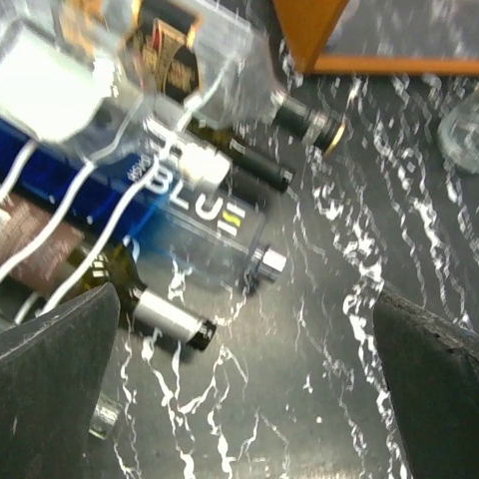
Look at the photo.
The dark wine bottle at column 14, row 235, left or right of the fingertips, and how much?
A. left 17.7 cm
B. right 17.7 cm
A
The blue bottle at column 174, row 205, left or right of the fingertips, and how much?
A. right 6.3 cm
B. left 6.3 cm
B
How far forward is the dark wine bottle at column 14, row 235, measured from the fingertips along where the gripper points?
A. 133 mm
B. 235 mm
A
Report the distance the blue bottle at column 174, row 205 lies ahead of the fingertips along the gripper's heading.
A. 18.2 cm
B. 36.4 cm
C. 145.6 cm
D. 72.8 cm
A
